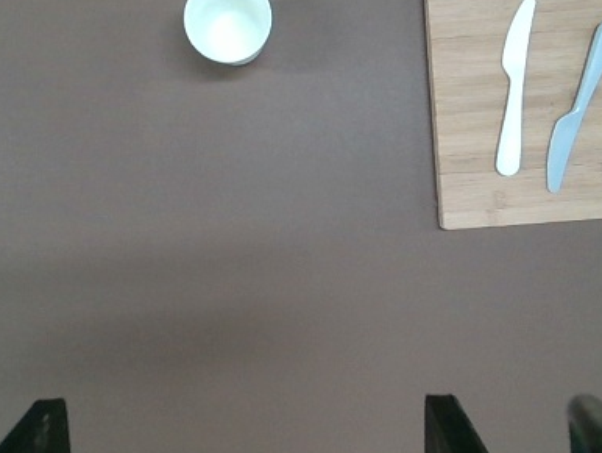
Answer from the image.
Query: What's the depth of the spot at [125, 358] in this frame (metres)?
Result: It's 0.623 metres away.
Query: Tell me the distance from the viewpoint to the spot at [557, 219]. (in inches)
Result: The camera is 23.6 inches from the spot at [557, 219].
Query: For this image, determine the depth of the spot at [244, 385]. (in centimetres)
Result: It's 62.7 centimetres away.
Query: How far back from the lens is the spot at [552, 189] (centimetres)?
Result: 59.6 centimetres from the camera.
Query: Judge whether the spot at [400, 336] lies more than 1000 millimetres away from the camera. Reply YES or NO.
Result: NO
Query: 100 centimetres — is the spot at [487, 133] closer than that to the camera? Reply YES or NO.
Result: YES
